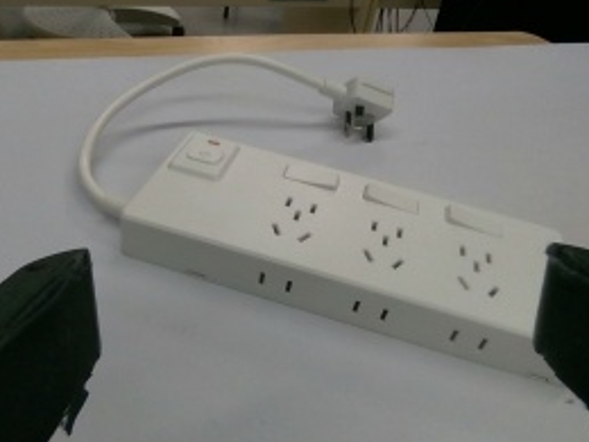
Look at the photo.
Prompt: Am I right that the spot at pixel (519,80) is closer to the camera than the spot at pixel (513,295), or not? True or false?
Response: false

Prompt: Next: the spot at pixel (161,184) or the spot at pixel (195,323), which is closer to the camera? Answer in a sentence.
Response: Between the spot at pixel (161,184) and the spot at pixel (195,323), the one closer to the camera is the spot at pixel (195,323).

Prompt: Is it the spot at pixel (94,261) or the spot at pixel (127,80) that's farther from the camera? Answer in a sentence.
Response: Given the spot at pixel (94,261) and the spot at pixel (127,80), the farther one from the lens is the spot at pixel (127,80).

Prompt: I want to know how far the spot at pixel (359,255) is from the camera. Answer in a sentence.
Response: Relative to the camera, the spot at pixel (359,255) sits at a depth of 22.9cm.

